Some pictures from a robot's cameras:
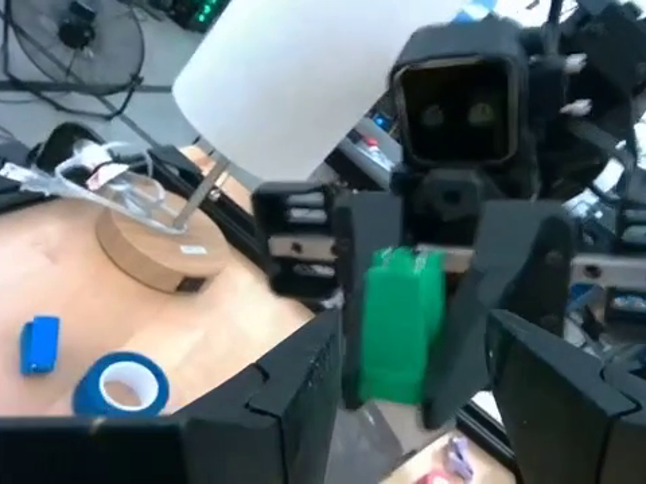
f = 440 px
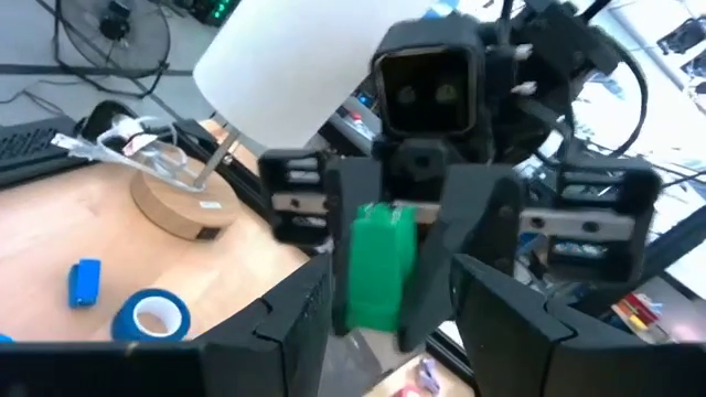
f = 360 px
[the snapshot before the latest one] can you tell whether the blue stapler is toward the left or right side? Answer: Left
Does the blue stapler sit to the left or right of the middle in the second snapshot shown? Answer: Left
